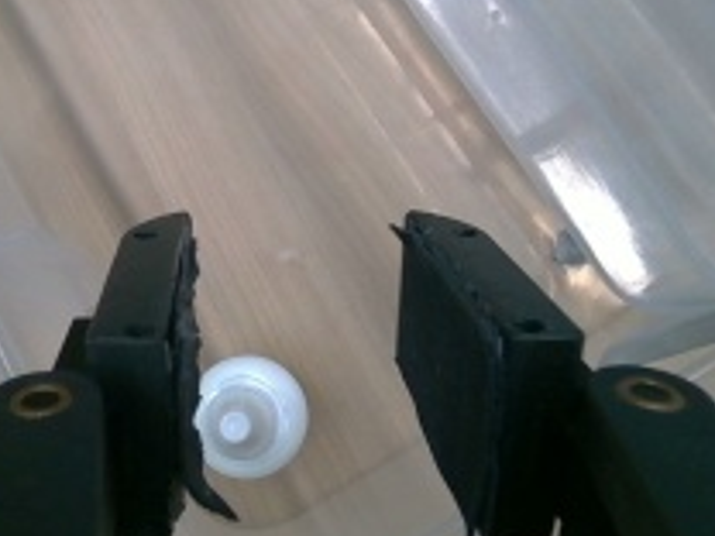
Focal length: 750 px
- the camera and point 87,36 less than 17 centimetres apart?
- no
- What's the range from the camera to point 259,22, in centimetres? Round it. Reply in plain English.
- From the viewpoint of this photo, point 259,22 is 26 centimetres away.
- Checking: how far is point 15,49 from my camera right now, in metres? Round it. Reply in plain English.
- From where the picture was taken, point 15,49 is about 0.25 metres away.
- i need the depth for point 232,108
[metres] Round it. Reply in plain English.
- Relative to the camera, point 232,108 sits at a depth of 0.25 metres.
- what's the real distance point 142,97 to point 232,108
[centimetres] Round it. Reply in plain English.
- Measured point to point, point 142,97 and point 232,108 are 3 centimetres apart.
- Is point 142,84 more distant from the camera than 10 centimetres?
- yes
